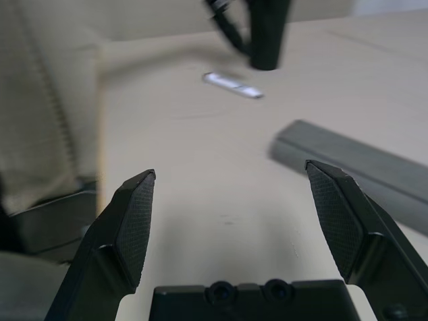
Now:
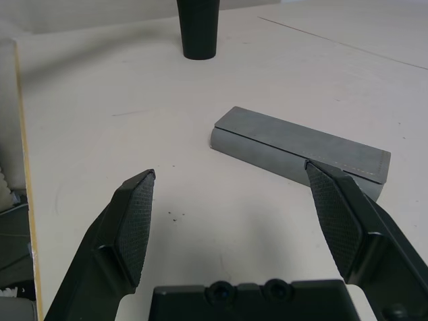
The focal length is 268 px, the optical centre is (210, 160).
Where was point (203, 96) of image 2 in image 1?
[265, 107]
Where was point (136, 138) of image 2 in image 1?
[197, 141]
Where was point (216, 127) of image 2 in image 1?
[277, 138]
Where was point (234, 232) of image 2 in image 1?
[285, 243]
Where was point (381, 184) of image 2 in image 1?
out of view
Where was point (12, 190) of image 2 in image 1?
[78, 177]
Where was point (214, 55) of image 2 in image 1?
[279, 67]
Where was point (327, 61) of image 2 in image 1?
[402, 80]
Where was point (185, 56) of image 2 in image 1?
[252, 66]
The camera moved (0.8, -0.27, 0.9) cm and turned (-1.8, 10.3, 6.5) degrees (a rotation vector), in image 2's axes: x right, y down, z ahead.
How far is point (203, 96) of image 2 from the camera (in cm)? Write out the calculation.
In image 1: (265, 107)
Lens distortion: small
Without the rotation = (265, 107) rotated by (1.8, -10.3, -6.5) degrees = (210, 96)
Parallax in x = 210 - 203 = 7 px, too small to triangulate
Estimated depth: about 35.1 cm
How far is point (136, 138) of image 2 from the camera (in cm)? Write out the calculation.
In image 1: (197, 141)
Lens distortion: small
Without the rotation = (197, 141) rotated by (1.8, -10.3, -6.5) degrees = (145, 136)
Parallax in x = 145 - 136 = 9 px, too small to triangulate
Estimated depth: about 28.1 cm
